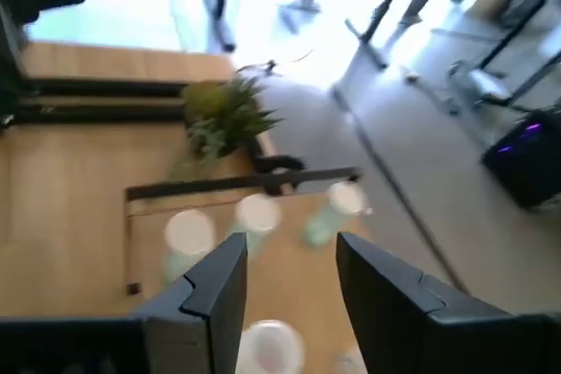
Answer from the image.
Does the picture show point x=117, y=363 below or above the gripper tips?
Below
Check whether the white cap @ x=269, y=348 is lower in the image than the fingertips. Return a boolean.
True
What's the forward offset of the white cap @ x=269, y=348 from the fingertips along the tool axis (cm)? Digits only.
3.8
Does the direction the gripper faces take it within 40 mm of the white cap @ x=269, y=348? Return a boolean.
False
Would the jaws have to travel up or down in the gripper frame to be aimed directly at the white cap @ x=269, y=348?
down
